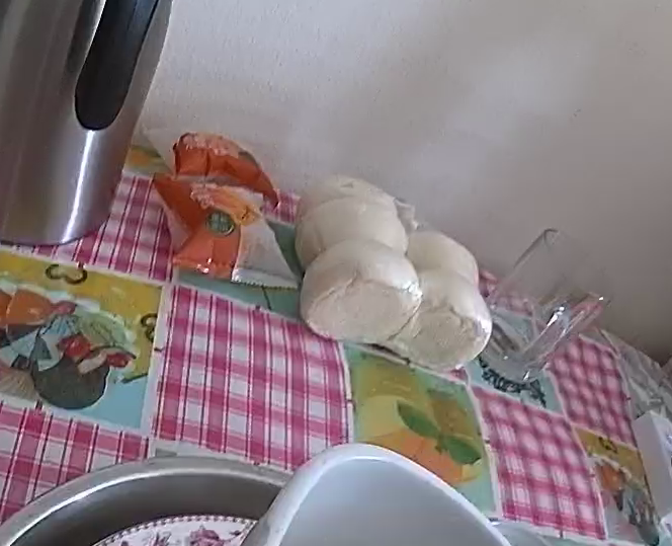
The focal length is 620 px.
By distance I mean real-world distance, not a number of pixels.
The spot at pixel x=607, y=339 is how far from the spot at pixel x=245, y=7?
53.4 centimetres

Which is closer to where the photo was taken from, the spot at pixel x=347, y=312 or the spot at pixel x=120, y=88?
the spot at pixel x=120, y=88

Between the spot at pixel x=541, y=77 and the spot at pixel x=97, y=369, what's closest to the camera?
the spot at pixel x=97, y=369

Does the spot at pixel x=245, y=7 appear deeper in the image than the spot at pixel x=607, y=339? Answer yes or no.
no

